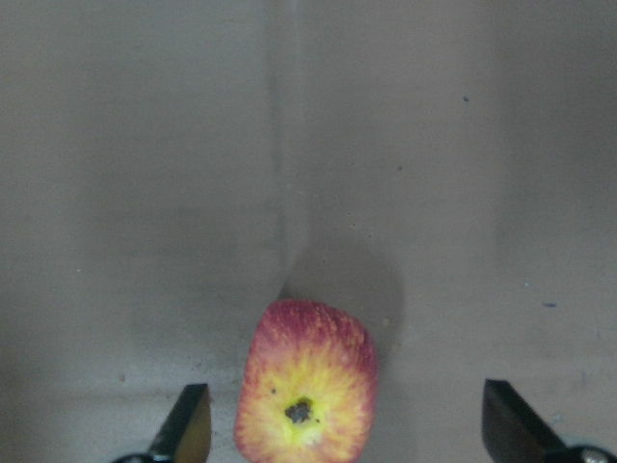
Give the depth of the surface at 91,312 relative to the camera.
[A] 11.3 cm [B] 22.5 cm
B
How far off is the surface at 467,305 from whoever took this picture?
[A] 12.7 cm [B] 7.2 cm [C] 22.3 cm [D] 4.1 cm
C
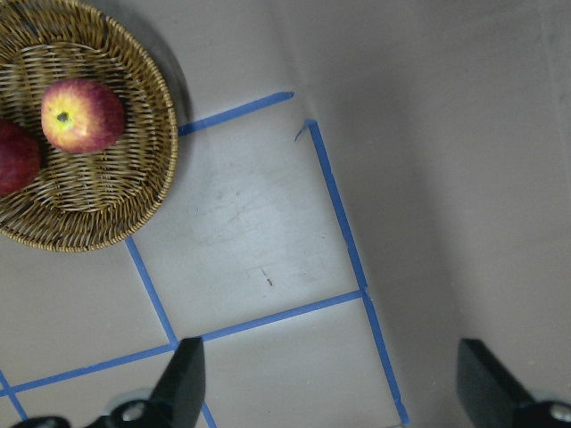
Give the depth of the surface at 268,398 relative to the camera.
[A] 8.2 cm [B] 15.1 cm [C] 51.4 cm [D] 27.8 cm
C
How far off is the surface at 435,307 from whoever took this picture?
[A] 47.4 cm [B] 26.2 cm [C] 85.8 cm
A
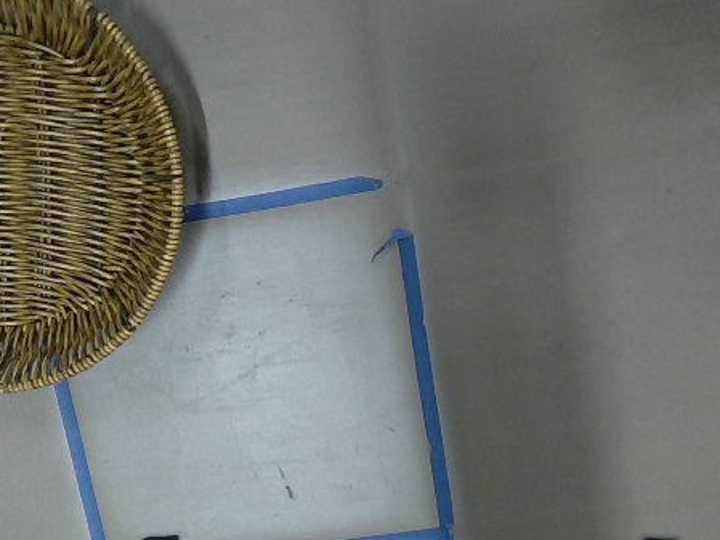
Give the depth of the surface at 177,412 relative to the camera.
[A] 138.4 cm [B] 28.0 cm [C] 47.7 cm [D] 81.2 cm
C
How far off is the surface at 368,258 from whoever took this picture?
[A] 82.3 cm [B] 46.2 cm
B
